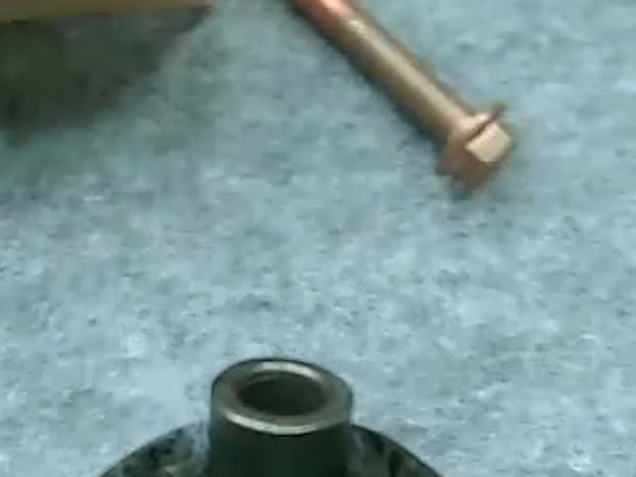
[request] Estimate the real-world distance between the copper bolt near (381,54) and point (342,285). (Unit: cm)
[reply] 5.3
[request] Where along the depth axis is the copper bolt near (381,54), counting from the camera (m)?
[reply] 0.192
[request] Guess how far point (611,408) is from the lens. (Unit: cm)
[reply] 19.2
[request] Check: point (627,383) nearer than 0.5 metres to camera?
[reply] Yes
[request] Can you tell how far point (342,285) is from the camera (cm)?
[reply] 20.2
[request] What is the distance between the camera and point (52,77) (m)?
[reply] 0.214
